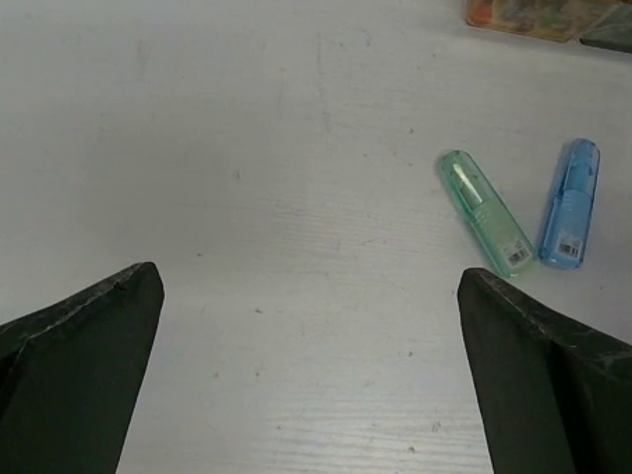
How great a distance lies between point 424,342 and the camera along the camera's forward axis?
33.2 cm

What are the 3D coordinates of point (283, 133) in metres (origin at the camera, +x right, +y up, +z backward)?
(-0.019, 0.064, -0.335)

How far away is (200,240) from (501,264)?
0.18 m

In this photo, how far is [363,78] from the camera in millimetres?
344

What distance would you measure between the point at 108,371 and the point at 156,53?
0.854ft

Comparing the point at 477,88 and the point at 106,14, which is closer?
the point at 106,14

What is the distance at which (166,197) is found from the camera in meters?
0.32

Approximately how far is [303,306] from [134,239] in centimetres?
10.6

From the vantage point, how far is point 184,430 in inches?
12.32

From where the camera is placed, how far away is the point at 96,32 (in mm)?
328

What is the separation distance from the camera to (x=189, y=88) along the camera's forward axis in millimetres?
331

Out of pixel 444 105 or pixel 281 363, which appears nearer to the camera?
pixel 281 363

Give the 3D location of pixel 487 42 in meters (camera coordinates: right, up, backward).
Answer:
(0.114, 0.129, -0.355)

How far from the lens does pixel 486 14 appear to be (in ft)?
1.12

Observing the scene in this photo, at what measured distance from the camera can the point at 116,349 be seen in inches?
4.82

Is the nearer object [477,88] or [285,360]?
[285,360]

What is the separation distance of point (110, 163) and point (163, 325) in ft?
0.33

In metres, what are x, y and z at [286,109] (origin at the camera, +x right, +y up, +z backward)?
(-0.018, 0.079, -0.336)

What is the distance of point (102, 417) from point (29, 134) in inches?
10.09

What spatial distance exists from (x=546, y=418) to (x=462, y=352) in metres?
0.25

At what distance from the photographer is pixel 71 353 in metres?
0.10
